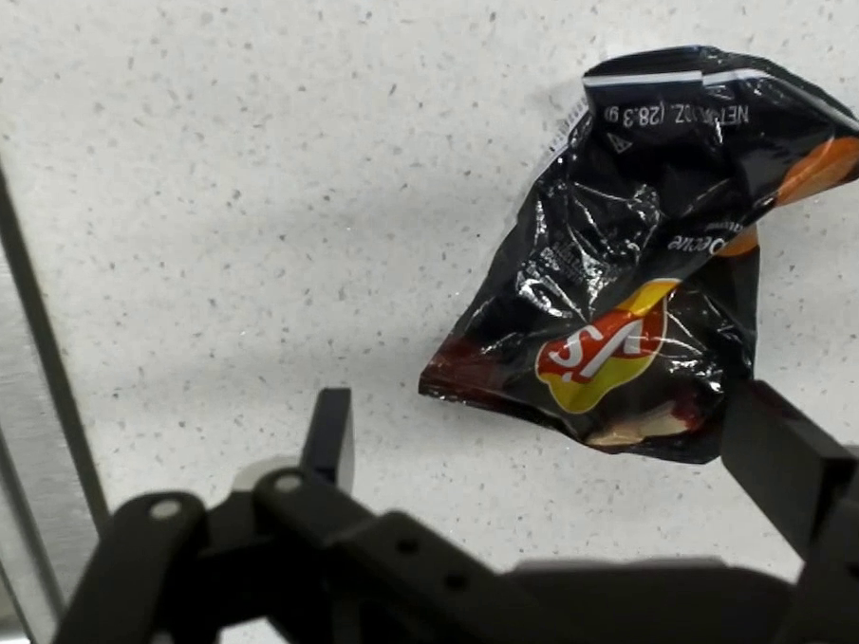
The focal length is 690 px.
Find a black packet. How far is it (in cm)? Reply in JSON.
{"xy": [598, 347], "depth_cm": 22.5}
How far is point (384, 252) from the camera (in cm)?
25.7
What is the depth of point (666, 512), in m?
0.33
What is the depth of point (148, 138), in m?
0.23
